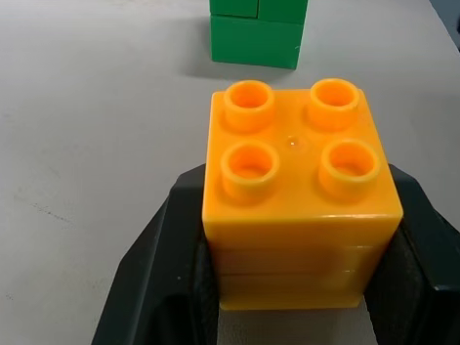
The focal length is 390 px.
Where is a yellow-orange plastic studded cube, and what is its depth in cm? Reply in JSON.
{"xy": [303, 210], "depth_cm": 6.2}
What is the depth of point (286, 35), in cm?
13.3
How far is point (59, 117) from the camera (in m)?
0.125
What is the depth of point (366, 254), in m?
0.070
